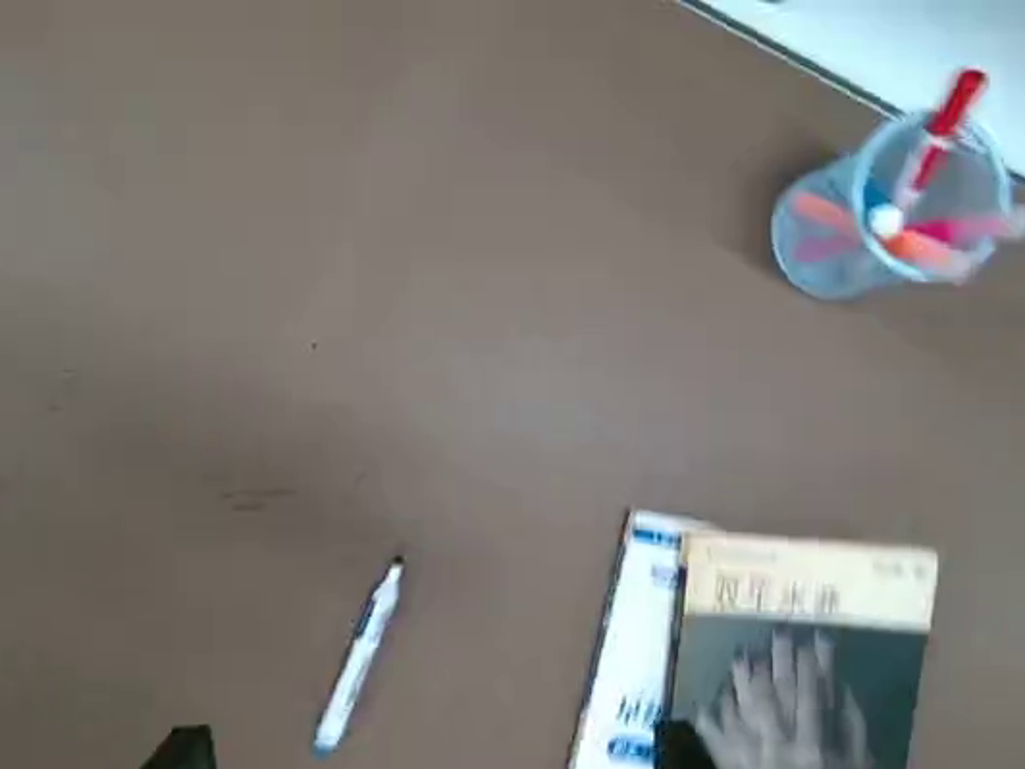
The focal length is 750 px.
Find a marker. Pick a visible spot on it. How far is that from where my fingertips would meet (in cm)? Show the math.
Where the fingertips would meet: pixel (441, 727), depth ≈ 15.6 cm
Marker: pixel (384, 598), depth ≈ 48.0 cm
Ahead = object depth − fingertip depth = 48.0 − 15.6 = 32.4 cm
Right of the fingertips ≈ -5.4 cm
Down from the fingertips ≈ 3.1 cm
Straight-line distance = √(ahead² + right² + down²) = √(32.4² + (-5.4)² + 3.1²) = 33.0 cm
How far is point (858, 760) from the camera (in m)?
0.49
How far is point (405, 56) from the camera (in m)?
0.47
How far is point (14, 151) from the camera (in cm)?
45.3
